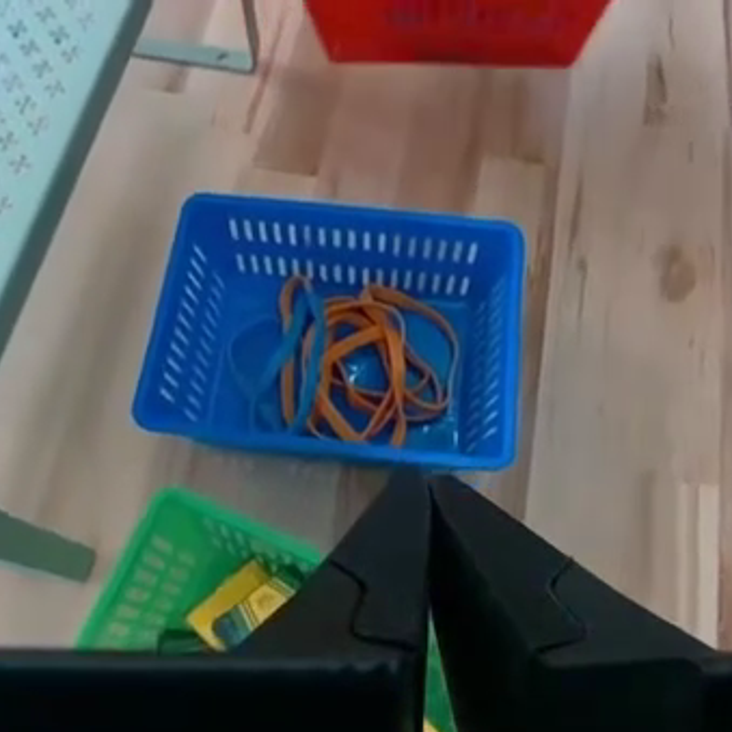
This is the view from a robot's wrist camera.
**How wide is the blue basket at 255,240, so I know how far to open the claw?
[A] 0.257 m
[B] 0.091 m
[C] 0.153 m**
C

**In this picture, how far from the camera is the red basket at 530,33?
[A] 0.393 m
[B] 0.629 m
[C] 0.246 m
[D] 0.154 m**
A

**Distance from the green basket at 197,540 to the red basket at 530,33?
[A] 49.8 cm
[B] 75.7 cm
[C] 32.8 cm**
C

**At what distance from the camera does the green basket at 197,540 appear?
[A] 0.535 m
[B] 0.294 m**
B

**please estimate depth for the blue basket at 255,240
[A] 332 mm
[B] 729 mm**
A

